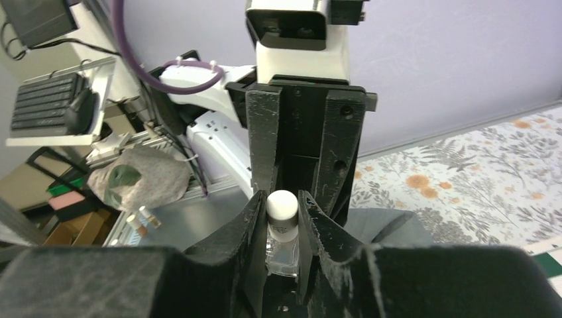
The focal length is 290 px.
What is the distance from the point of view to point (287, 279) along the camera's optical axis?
20.90 inches

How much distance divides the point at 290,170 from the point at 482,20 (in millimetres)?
705

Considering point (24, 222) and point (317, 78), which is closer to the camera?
point (317, 78)

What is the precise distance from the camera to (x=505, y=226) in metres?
0.490

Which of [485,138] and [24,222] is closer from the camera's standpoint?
[485,138]

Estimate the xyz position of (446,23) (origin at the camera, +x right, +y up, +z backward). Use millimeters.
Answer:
(369, 315, -643)

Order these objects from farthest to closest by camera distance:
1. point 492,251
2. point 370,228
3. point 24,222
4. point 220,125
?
point 24,222, point 220,125, point 370,228, point 492,251

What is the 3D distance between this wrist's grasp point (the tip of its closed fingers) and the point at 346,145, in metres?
0.050

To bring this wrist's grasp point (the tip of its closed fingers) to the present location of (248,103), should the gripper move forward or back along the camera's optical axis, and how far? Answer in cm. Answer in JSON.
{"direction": "forward", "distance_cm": 2.4}

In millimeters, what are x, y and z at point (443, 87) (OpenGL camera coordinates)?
(412, 194, -732)

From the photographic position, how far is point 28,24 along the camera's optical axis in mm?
559

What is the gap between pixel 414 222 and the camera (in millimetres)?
480

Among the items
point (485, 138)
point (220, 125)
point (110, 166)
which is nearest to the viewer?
point (220, 125)

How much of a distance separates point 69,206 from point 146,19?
1.892m

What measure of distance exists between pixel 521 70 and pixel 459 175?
1.190ft

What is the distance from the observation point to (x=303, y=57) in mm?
177

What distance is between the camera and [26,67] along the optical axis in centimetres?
195.0

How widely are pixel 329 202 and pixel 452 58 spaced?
0.703m

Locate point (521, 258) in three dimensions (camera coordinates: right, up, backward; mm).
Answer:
(28, -11, -33)

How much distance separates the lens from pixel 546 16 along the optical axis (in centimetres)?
64.4

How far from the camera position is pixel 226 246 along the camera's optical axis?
0.077 metres

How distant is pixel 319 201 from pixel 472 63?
0.741m

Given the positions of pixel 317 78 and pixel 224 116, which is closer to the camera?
pixel 317 78

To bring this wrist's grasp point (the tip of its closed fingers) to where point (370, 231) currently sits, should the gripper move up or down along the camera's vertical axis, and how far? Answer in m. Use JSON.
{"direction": "down", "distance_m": 0.096}

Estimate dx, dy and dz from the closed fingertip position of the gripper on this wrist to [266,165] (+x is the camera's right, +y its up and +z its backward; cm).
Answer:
(-1.0, 1.6, -2.9)

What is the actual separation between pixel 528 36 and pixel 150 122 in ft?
3.086

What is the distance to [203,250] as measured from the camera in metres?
0.073
